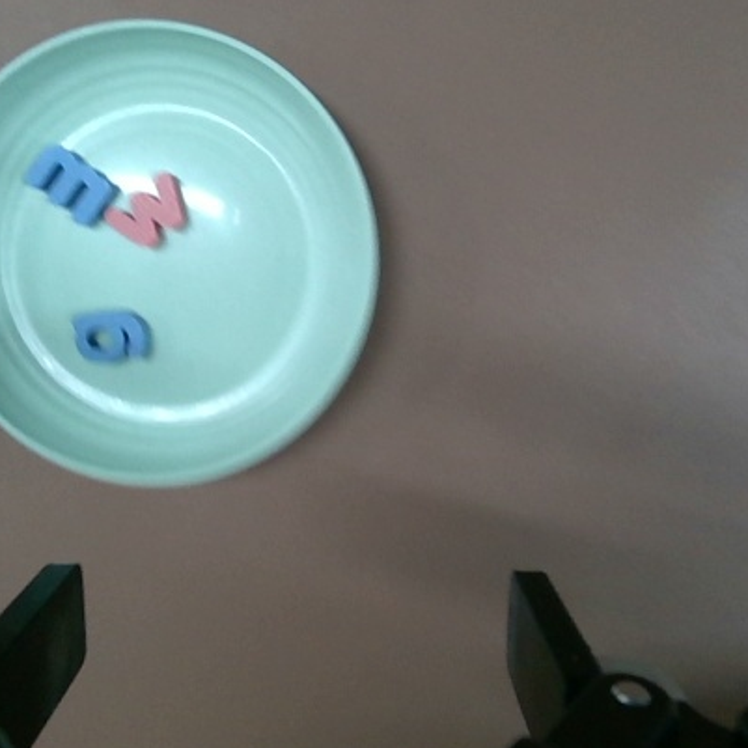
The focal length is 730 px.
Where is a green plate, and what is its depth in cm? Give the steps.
Position in the image: (321, 157)
Opposite edges: (150, 21), (150, 485)
Apparent size = 485 - 21 = 464 px
Real size ≈ 20.0 cm
Depth = focal length · real size / apparent size = 730 · 20.0 / 464 = 31.5 cm
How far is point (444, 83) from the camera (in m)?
0.325
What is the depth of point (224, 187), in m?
0.328
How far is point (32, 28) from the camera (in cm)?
32.9
